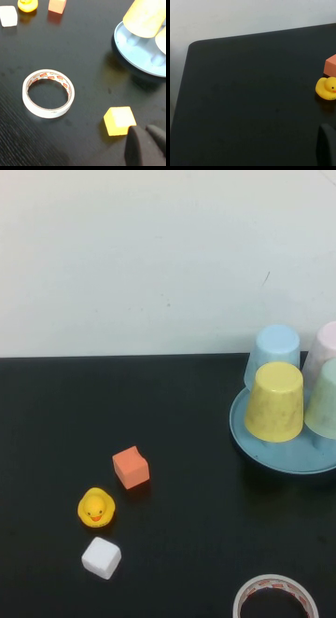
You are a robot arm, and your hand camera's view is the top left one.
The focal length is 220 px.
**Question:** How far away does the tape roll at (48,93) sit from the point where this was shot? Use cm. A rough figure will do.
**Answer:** 39 cm

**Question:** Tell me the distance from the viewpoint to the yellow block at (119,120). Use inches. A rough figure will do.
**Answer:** 13 in

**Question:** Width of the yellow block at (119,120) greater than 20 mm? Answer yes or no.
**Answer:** Yes

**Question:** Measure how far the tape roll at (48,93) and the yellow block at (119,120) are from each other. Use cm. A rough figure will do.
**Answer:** 12 cm

